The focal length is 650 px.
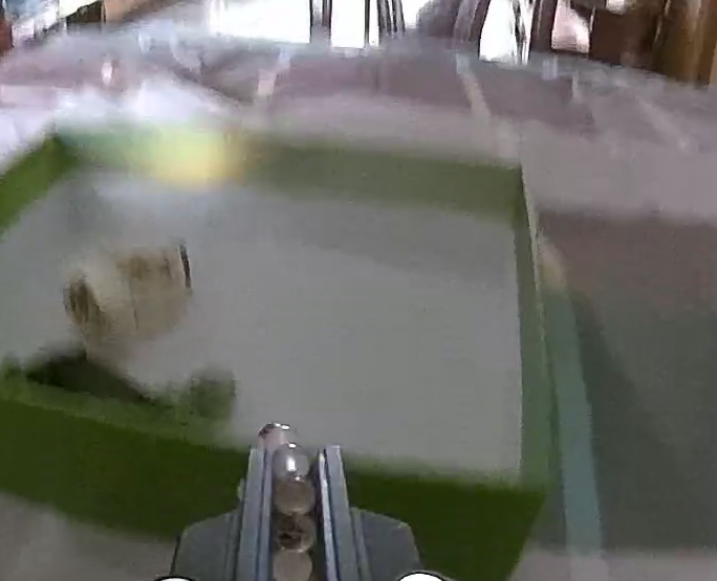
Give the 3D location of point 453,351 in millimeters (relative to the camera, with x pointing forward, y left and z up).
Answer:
(309, -46, -29)

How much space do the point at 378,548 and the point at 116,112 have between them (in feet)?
1.813

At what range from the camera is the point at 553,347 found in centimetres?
32.4

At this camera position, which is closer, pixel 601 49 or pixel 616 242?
pixel 616 242

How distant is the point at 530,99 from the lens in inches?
24.26

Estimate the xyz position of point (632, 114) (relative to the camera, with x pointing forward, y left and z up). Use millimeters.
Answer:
(614, -288, 182)

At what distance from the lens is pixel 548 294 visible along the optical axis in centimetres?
36.1

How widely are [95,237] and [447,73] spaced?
44.0cm

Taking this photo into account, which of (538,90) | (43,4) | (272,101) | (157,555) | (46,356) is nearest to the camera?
(157,555)

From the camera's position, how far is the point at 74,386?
25.4 centimetres

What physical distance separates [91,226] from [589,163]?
0.360 meters

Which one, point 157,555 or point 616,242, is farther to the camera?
point 616,242

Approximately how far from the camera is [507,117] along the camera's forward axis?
0.571m

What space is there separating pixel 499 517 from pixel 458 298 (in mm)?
179

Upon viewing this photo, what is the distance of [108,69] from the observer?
25.65 inches

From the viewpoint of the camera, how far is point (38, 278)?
1.119 feet

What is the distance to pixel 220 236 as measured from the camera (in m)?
0.374

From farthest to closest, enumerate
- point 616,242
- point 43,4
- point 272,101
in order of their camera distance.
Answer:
point 43,4, point 272,101, point 616,242

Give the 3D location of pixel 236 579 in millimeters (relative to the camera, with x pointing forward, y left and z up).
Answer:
(77, 15, -38)

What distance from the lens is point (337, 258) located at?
1.206ft

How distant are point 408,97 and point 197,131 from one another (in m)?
0.307

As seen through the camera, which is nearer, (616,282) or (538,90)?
(616,282)

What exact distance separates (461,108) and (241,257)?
318 millimetres
